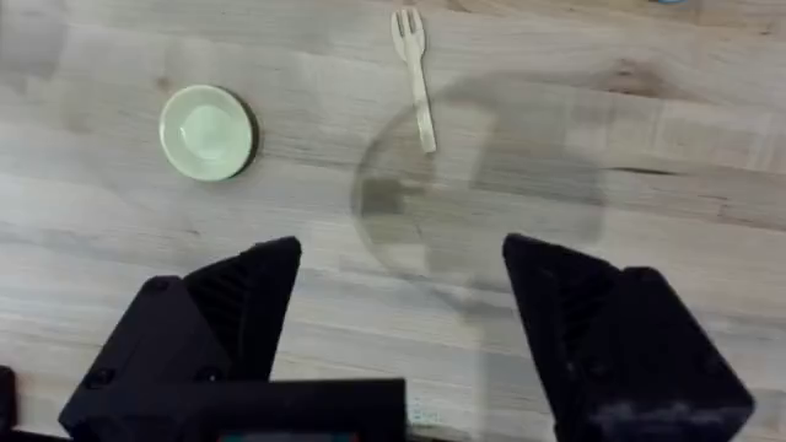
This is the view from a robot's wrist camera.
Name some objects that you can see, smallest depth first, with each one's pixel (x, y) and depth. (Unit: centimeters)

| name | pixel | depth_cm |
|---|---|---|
| wooden fork | [408, 31] | 35.4 |
| pale green bowl | [206, 133] | 38.2 |

